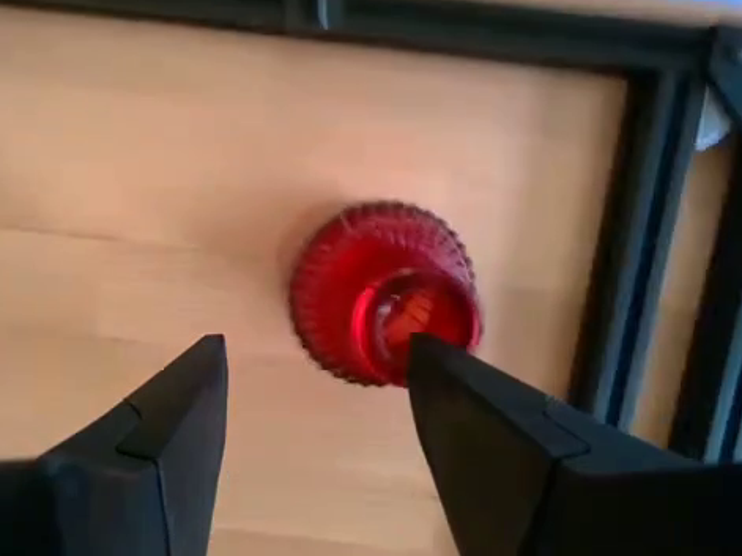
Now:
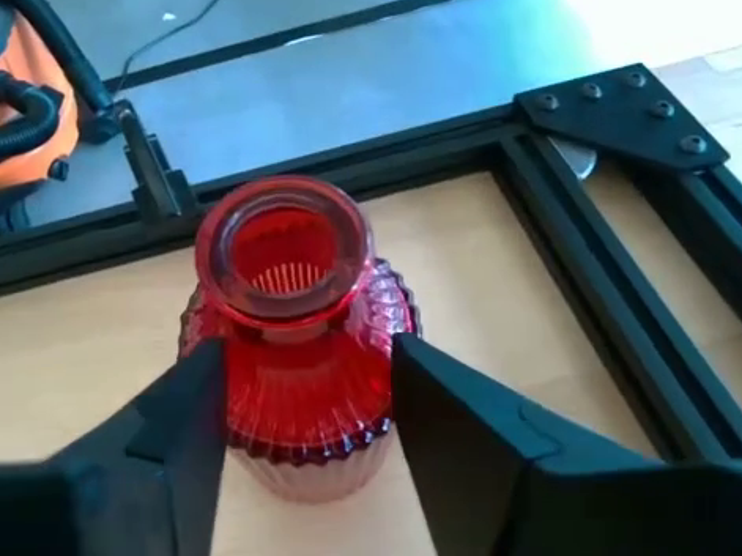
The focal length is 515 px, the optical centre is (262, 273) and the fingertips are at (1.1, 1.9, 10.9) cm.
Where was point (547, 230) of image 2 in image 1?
[631, 172]
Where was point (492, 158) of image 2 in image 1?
[642, 75]
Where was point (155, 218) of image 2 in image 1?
[299, 12]
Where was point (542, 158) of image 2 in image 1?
[683, 109]
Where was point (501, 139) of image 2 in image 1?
[666, 68]
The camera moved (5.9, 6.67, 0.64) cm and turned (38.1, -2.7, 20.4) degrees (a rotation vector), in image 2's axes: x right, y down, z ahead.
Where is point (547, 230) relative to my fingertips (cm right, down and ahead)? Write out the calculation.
Match in image 1: (631, 172)
Lens distortion: small
With the camera's turn undone = (631, 172) rotated by (-38.1, 2.7, -20.4) degrees = (675, 386)
Shift in y = 386 - 230 = 156 px
Pixels from centre = 386 - 273 = 113 px
Depth = (focal length × move down - pixels from centre × move ahead) / shift = (515 × 6.67 - 113 × 0.64) / 156 = (3435.05 - 72.32) / 156 = 3362.73 / 156 = 21.6 cm
Right of the camera = (x - centre x) × depth / focal length = (547 - 262) × 21.6 / 515 = 12.0 cm
Down from the camera = (y - centre y) × depth / focal length = (230 - 273) × 21.6 / 515 = -1.8 cm
From the fingertips = (right, down, depth) - fingertips = (12.0, -1.8, 21.6) - (1.1, 1.9, 10.9) = (10.9, -3.7, 10.7) cm
Between the fingers? no
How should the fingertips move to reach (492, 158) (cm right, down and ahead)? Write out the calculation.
Match in image 1: (642, 75)
Lens distortion: small
With the camera's turn undone = (642, 75) rotated by (-38.1, 2.7, -20.4) degrees = (612, 305)
Shift in y = 305 - 158 = 147 px
Pixels from centre = 305 - 273 = 32 px
Depth = (focal length × move down - pixels from centre × move ahead) / shift = (515 × 6.67 - 32 × 0.64) / 147 = (3435.05 - 20.48) / 147 = 3414.57 / 147 = 23.2 cm
Right of the camera = (x - centre x) × depth / focal length = (492 - 262) × 23.2 / 515 = 10.4 cm
Down from the camera = (y - centre y) × depth / focal length = (158 - 273) × 23.2 / 515 = -5.2 cm
From the fingertips = (right, down, depth) - fingertips = (10.4, -5.2, 23.2) - (1.1, 1.9, 10.9) = (9.3, -7.1, 12.3) cm
Between the fingers? no
